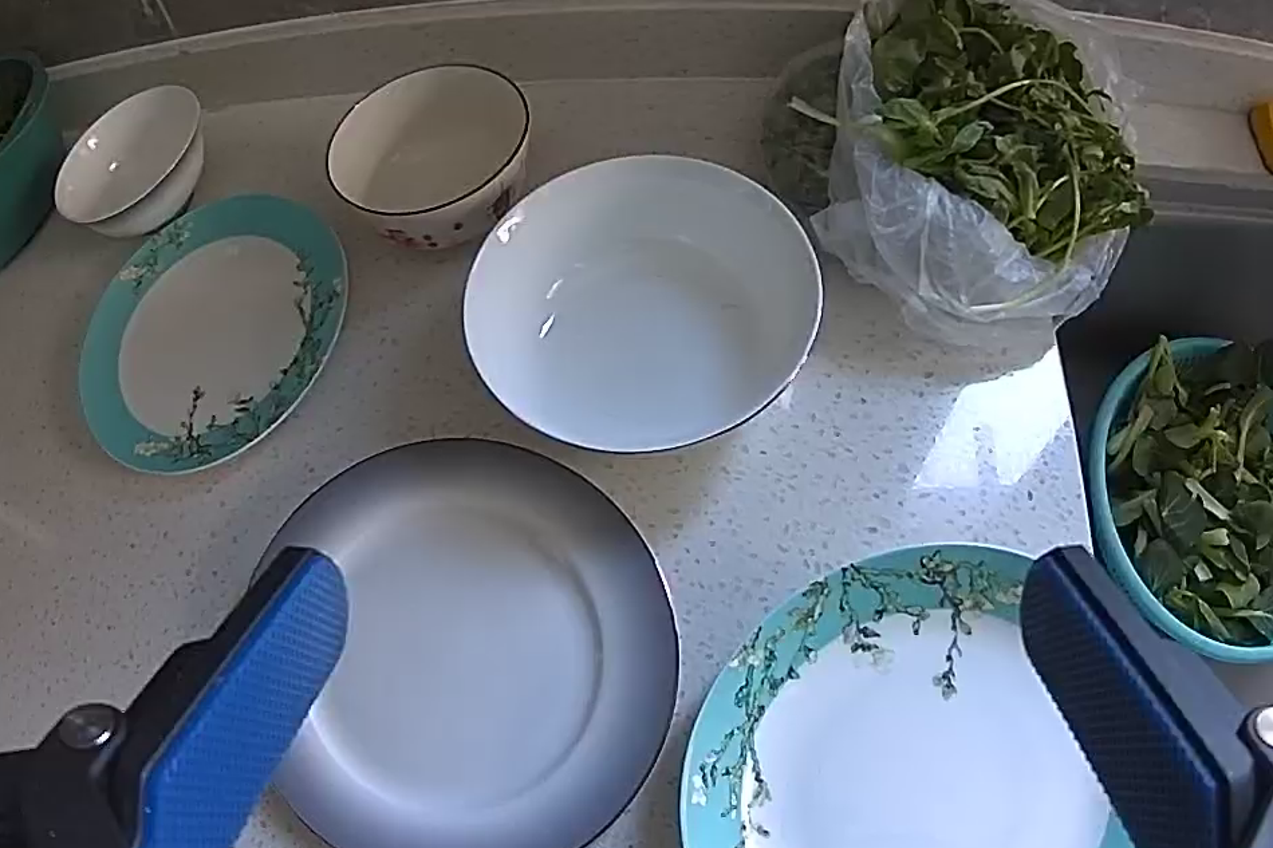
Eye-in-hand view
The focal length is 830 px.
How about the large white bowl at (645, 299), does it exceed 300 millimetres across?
No

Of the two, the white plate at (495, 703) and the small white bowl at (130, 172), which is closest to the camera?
The white plate

